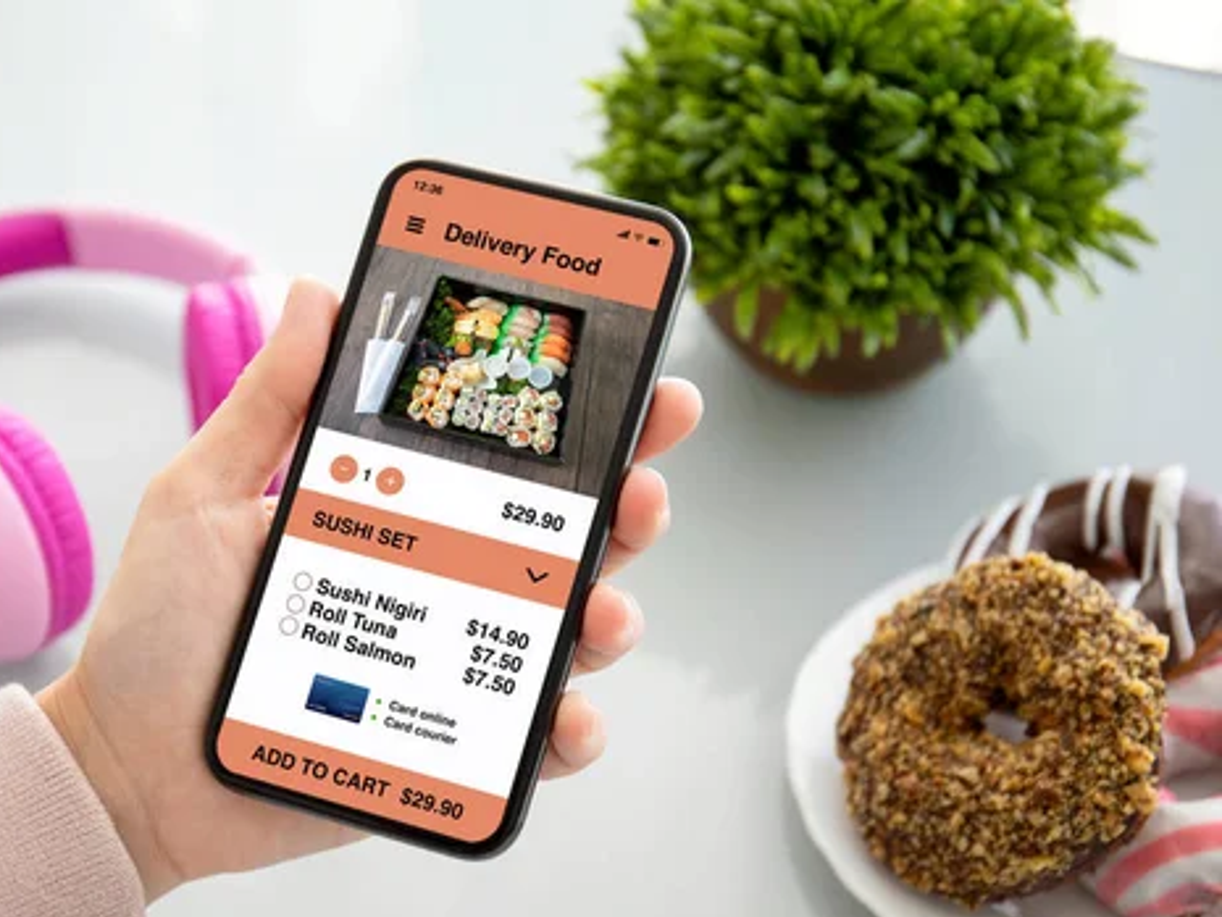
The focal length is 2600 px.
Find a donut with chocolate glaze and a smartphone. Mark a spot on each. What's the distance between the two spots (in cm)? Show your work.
Donut with chocolate glaze: pixel (981, 773), depth ≈ 61.4 cm
Smartphone: pixel (450, 508), depth ≈ 59.1 cm
Difference in the image plane ≈ 14.0 cm
Depth difference = 61.4 − 59.1 = 2.3 cm
Distance = √(difference in the image plane² + depth difference²) = √(14.0² + 2.3²) = 14.2 cm
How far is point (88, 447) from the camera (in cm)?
76.7
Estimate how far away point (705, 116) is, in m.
0.696
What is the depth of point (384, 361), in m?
0.601
